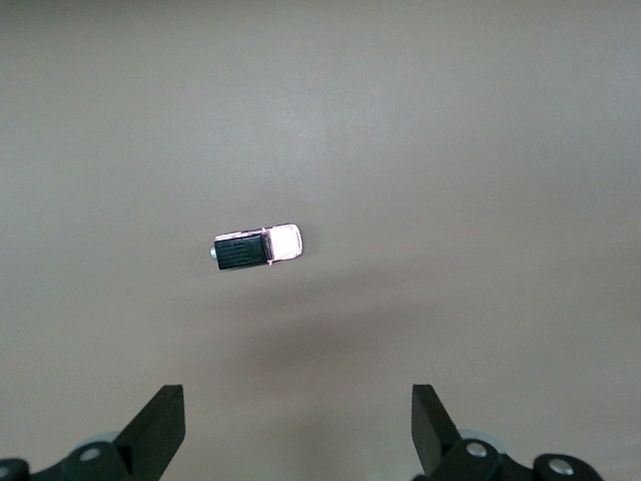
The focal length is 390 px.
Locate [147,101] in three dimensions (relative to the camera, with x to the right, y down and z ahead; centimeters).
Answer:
(-25.8, -21.0, 56.7)

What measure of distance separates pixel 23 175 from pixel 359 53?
53.1 cm

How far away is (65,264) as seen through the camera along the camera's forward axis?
0.594 m

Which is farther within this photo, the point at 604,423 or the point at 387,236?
the point at 604,423

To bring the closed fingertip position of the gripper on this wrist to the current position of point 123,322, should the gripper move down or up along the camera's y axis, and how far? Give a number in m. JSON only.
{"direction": "down", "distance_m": 0.060}

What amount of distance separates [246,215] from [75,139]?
27.5cm

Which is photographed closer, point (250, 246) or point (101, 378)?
point (250, 246)

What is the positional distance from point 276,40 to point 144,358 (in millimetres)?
528

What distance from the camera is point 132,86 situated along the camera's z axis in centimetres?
56.3

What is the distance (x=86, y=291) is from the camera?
0.600m

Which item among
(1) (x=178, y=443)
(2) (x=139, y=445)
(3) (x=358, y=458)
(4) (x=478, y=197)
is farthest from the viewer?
(3) (x=358, y=458)

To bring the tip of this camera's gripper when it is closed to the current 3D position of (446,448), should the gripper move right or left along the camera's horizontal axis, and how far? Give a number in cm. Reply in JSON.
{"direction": "right", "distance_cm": 4.7}

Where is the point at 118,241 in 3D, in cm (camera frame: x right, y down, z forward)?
(-31.4, -0.6, 59.2)

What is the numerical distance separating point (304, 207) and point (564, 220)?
40.8 centimetres

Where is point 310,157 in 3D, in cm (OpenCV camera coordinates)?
(-1.9, -13.1, 58.4)

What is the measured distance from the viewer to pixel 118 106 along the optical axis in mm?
566

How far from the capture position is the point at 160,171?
581mm

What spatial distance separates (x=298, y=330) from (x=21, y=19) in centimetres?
60.1

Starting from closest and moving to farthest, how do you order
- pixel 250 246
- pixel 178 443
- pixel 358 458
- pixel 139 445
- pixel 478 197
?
pixel 139 445, pixel 178 443, pixel 250 246, pixel 478 197, pixel 358 458

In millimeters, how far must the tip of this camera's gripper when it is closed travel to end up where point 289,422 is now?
528

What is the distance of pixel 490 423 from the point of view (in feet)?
2.123

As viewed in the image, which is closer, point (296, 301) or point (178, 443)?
point (178, 443)

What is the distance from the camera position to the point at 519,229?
0.606m

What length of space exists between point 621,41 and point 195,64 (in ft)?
2.067

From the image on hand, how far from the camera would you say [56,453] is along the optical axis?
632 mm

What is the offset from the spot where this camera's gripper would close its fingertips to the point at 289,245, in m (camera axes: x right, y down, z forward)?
(-0.039, -0.062, 0.410)

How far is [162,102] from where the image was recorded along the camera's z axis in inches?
22.34
